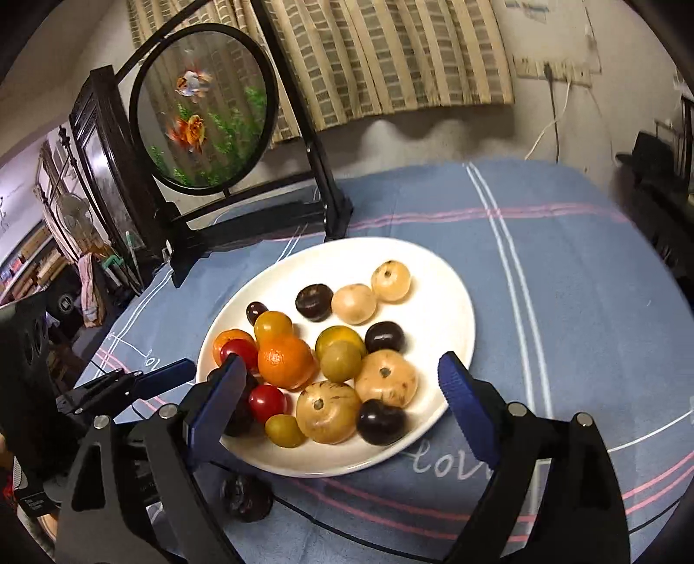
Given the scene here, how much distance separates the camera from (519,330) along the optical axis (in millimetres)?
178

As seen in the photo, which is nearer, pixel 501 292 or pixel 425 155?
pixel 501 292

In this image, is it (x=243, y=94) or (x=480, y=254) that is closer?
(x=480, y=254)

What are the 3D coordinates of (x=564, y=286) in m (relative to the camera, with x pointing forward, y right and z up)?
(0.184, 0.204, -0.003)

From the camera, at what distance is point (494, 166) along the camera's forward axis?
387 mm

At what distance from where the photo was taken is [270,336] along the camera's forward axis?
0.751ft

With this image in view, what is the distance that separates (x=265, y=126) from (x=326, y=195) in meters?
0.14

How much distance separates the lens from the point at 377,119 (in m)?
0.82

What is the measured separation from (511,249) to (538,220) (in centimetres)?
7.3

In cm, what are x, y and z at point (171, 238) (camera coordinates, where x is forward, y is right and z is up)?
(45.5, -34.8, 9.0)

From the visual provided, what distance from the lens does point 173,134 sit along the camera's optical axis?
0.33 meters

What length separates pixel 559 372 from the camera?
0.454 feet

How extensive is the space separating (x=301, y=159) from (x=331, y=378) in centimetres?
102.6

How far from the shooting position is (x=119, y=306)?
6.167ft

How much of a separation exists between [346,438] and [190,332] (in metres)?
0.27

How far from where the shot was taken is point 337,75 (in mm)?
667

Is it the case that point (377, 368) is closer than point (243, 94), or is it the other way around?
point (377, 368)
